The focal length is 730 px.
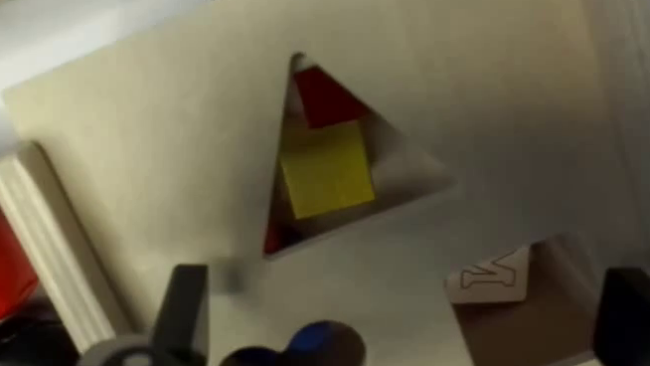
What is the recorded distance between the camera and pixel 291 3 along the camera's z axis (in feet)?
0.52

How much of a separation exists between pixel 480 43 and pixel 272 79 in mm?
46

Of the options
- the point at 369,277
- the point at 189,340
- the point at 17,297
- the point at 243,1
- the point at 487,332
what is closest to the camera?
the point at 189,340

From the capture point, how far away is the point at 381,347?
0.18 m

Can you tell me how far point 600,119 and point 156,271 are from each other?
108 millimetres

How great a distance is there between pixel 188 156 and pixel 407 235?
0.06 metres

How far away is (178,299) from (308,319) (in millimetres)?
52

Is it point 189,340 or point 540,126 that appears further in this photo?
point 540,126

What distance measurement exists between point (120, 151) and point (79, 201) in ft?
0.05

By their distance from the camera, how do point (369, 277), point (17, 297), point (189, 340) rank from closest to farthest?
point (189, 340)
point (369, 277)
point (17, 297)

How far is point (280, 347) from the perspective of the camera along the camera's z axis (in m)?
0.18

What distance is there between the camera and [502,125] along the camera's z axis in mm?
170

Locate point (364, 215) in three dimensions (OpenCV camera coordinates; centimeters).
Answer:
(1.4, 1.2, 26.6)

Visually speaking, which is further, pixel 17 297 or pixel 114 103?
pixel 17 297

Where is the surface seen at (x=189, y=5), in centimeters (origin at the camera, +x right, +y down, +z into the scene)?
(-5.3, -6.9, 28.3)

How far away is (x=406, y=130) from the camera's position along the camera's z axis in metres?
0.17

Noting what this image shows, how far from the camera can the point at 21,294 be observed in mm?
275

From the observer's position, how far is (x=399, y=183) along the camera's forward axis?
0.852 feet

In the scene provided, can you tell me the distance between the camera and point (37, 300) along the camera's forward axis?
0.952 feet

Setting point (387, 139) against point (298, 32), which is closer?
point (298, 32)

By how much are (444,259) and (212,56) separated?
73 mm

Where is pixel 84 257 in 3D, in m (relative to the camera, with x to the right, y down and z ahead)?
(-0.055, 0.017, 0.162)

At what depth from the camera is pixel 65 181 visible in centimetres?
16.4
